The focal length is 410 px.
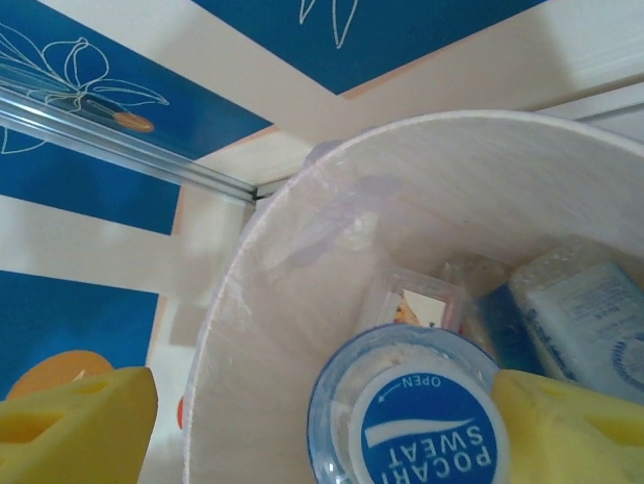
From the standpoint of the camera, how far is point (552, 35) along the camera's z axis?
13.82 inches

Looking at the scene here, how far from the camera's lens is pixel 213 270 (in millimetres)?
815

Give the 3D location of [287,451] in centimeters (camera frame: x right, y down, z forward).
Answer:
(-2.2, 13.7, 26.6)

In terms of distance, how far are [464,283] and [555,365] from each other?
0.274 ft

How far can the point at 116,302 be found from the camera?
0.684 m

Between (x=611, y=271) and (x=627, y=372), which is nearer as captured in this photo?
(x=627, y=372)

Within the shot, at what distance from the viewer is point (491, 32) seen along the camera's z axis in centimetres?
35.7

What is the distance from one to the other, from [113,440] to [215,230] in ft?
2.516

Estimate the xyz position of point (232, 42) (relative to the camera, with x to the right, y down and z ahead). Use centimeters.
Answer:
(-9.1, -20.3, 41.2)

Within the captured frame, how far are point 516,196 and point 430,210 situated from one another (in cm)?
5.0

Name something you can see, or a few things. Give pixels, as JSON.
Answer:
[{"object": "clear blue-capped bottle", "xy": [429, 430]}]

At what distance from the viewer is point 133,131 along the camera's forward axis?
0.660 m

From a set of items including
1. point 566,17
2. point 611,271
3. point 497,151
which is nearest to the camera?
point 497,151

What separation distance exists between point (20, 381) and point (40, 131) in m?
0.373

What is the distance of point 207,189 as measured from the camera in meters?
0.811

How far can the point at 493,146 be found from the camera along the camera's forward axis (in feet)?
0.517

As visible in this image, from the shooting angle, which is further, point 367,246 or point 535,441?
point 367,246

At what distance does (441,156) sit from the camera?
0.184 meters
